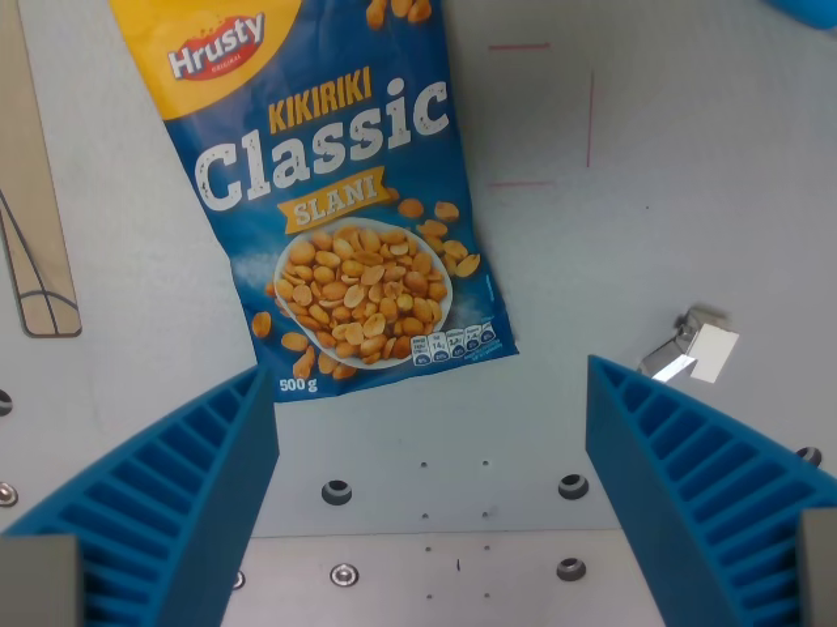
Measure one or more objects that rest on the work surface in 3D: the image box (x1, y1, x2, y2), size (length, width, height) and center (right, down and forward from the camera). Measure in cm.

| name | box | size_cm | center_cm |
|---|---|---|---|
| small metal bracket | [638, 307, 739, 383] | [4.8, 3.0, 2.0] | [14.7, 2.0, 42.9] |

